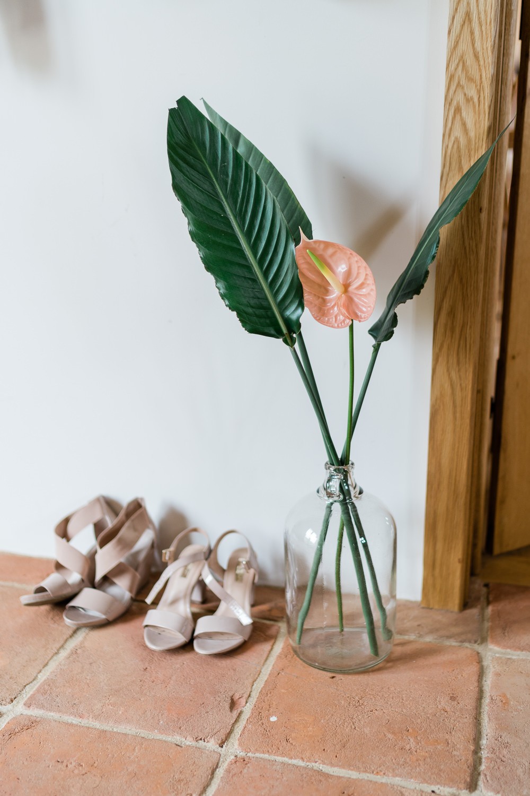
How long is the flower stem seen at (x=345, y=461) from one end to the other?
My estimate is 1.5 feet.
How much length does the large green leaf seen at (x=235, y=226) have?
1.2 feet end to end.
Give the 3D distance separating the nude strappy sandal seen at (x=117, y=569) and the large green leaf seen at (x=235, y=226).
Roughly 2.1 feet.
